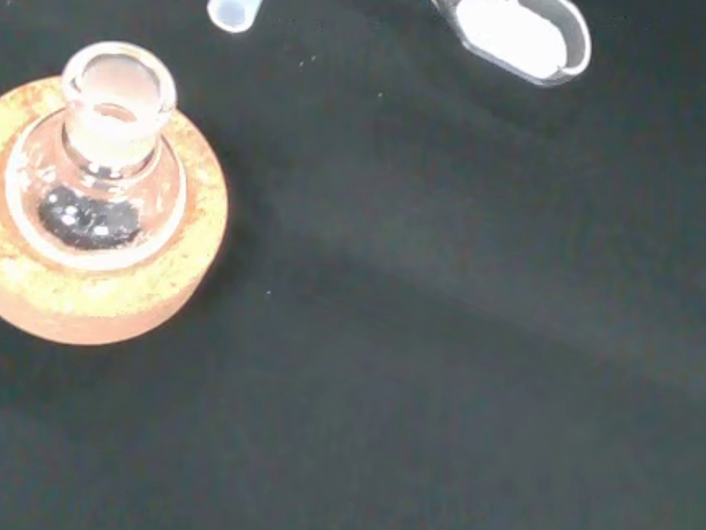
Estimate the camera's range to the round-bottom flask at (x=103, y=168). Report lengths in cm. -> 27.0 cm
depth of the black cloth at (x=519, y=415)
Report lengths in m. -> 0.358 m
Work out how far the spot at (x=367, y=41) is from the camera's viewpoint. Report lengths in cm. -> 38.9 cm
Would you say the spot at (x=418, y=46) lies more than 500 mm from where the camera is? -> No
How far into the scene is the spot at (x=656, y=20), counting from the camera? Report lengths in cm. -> 44.5 cm
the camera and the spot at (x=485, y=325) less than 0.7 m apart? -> Yes
